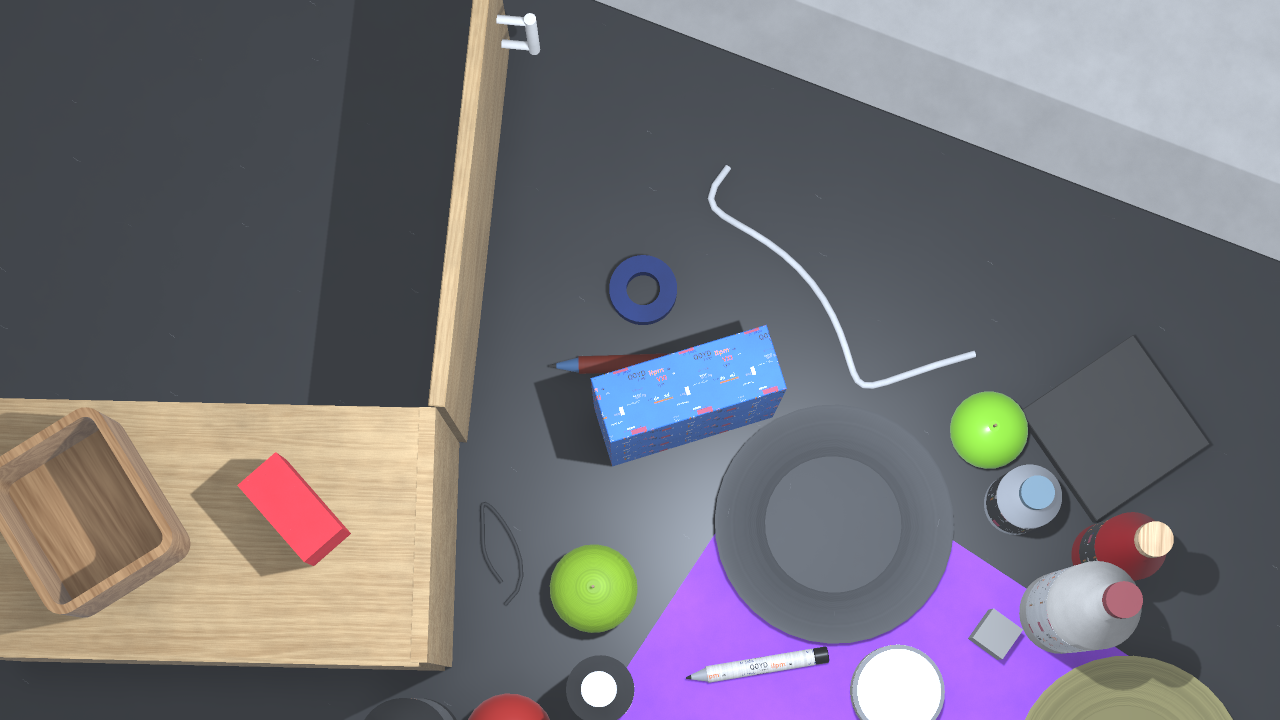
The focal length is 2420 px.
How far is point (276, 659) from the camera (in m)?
1.984
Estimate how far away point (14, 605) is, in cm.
198.9
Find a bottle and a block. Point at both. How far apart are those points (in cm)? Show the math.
Bottle: at (600, 688), depth ≈ 203.2 cm
Block: at (995, 634), depth ≈ 223.6 cm
Offset in the image plane ≈ 36.2 cm
Depth offset = 223.6 − 203.2 = 20.4 cm
Straight-line distance = √(offset in the image plane² + depth offset²) = √(36.2² + 20.4²) = 41.6 cm
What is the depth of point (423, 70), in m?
2.343
